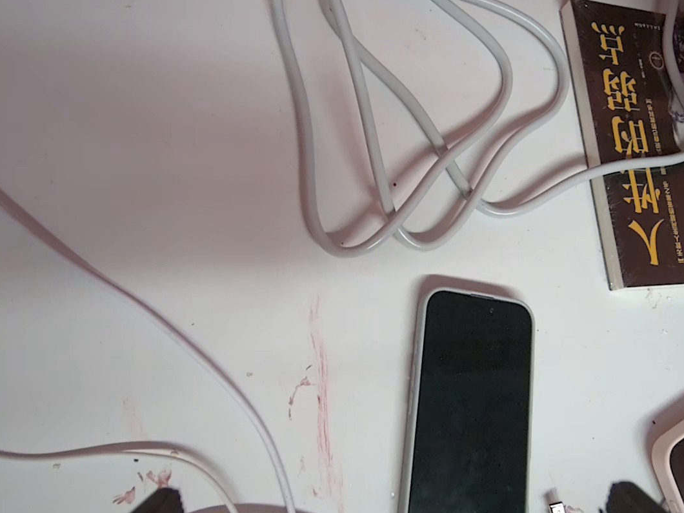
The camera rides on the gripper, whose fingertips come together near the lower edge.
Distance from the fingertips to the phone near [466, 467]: 16 cm.
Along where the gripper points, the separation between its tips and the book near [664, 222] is 22 cm.
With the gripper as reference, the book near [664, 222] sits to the right.
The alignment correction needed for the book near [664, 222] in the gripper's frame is 19 cm right and 3 cm down.
